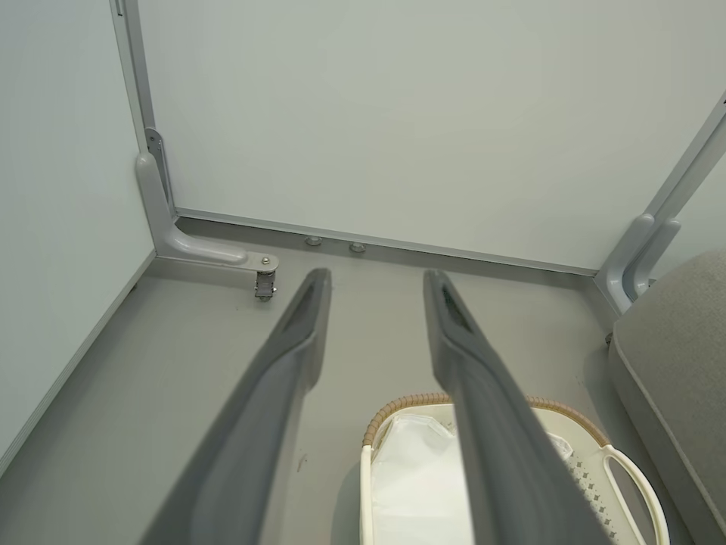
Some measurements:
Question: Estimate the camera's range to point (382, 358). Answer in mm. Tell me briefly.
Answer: The estimated depth of point (382, 358) from the camera is 682 millimeters.

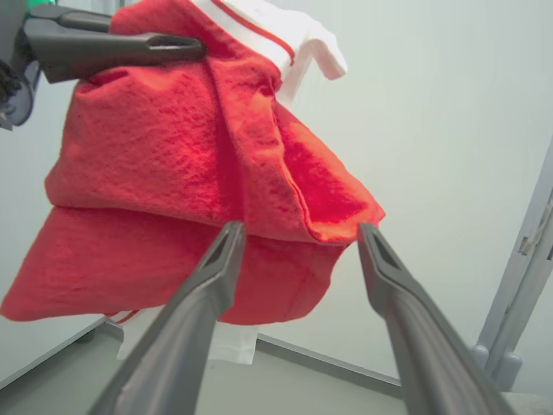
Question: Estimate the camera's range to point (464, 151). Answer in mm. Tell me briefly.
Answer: The estimated depth of point (464, 151) from the camera is 545 millimeters.

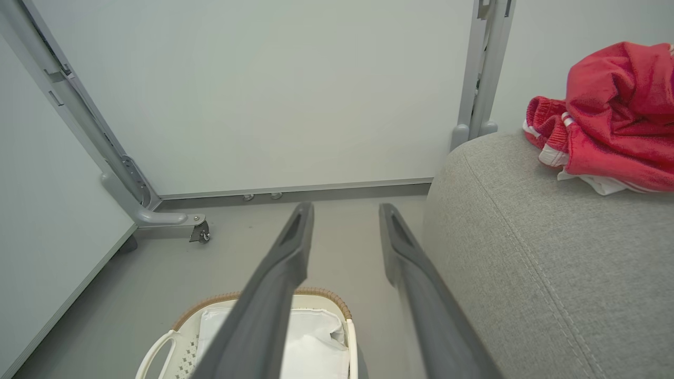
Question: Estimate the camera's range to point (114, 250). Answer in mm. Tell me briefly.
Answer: The estimated depth of point (114, 250) from the camera is 716 millimeters.

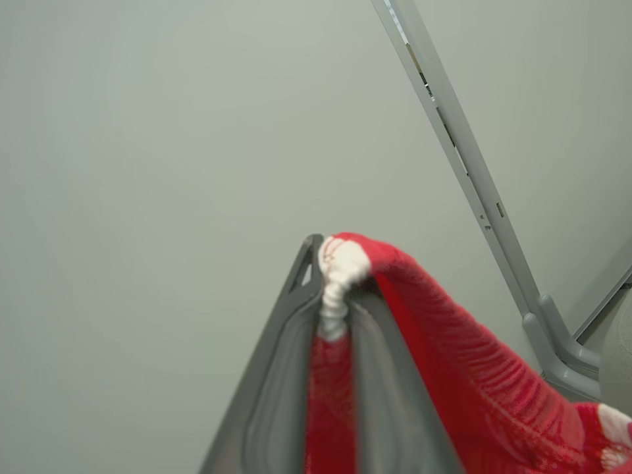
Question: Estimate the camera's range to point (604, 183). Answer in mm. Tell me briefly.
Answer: The estimated depth of point (604, 183) from the camera is 804 millimeters.

